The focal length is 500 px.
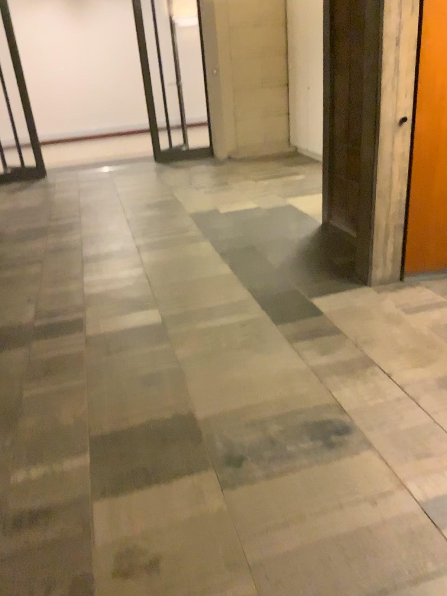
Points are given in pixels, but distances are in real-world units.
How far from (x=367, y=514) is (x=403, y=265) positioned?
6.14ft

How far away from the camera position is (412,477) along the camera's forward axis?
1.75 m

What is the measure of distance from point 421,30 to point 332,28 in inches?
43.4

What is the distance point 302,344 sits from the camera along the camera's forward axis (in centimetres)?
261

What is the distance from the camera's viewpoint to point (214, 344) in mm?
2650

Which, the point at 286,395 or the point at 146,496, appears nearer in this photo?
the point at 146,496

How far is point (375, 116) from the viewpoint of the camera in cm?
271

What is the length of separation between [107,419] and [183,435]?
0.37 metres

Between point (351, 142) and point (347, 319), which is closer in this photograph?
point (347, 319)

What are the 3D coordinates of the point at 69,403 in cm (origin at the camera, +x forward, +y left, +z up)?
(228, 70, -51)

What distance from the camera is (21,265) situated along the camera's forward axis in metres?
4.02

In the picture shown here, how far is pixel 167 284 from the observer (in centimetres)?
342

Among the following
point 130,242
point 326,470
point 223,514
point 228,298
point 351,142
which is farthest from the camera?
point 130,242

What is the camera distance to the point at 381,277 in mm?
3107

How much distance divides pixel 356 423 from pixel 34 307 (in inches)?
88.0

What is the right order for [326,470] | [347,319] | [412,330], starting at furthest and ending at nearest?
1. [347,319]
2. [412,330]
3. [326,470]

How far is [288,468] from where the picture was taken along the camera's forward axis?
183 centimetres

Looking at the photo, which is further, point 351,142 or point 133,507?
point 351,142

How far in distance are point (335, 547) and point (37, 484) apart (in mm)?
1084

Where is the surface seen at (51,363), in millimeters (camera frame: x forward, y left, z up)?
(2631, 904, -378)

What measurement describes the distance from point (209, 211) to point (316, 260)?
157 cm

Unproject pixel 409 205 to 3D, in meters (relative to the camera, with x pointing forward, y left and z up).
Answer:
(2.96, -1.11, 0.51)

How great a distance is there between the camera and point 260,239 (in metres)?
4.07
